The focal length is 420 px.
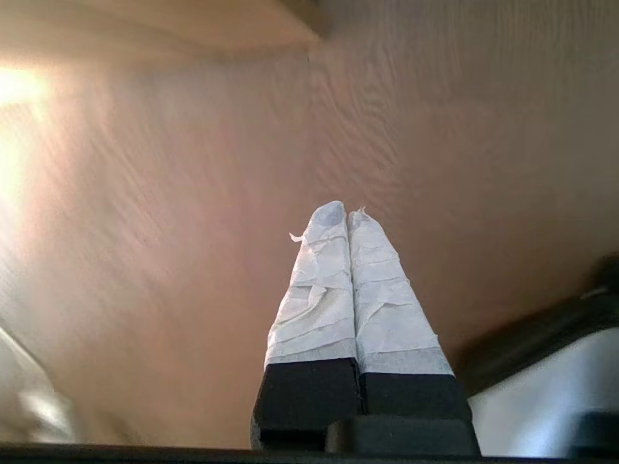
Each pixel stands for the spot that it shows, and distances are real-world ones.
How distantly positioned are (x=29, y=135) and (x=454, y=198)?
2.480ft

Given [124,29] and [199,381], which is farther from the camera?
[199,381]

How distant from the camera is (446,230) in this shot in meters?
0.664

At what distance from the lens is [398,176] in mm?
656

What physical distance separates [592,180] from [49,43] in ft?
2.311

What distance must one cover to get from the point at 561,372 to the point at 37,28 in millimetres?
600

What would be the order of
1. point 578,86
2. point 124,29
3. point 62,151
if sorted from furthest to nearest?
point 62,151
point 578,86
point 124,29

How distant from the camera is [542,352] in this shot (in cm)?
43.3

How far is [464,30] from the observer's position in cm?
58.4

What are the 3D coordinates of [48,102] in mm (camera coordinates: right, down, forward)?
(-460, -228, 729)

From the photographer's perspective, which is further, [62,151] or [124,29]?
[62,151]

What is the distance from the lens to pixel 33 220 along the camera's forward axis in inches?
32.08

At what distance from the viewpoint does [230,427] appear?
877mm

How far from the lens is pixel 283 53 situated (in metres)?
0.633

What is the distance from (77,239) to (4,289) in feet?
0.822

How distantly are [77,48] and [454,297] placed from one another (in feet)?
2.056

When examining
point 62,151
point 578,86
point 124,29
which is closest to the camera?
point 124,29

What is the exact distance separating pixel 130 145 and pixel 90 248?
232 millimetres

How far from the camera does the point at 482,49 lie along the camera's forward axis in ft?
1.922

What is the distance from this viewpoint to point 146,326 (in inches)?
33.00

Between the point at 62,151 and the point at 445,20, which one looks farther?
the point at 62,151

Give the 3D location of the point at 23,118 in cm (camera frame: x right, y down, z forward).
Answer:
(-51.9, -20.6, 74.9)

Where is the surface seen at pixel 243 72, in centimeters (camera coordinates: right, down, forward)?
(-10.3, -24.8, 65.5)
